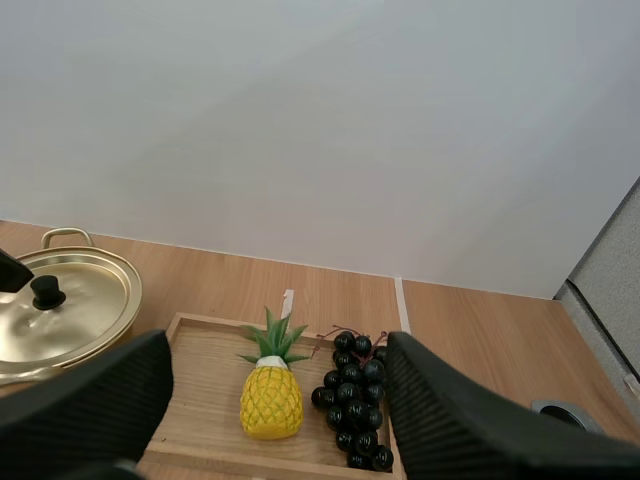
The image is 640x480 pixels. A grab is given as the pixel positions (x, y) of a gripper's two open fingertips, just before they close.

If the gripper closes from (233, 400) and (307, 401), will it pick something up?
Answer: Yes

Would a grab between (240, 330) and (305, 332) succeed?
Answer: No

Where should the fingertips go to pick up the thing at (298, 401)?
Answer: [[235, 377], [306, 380]]

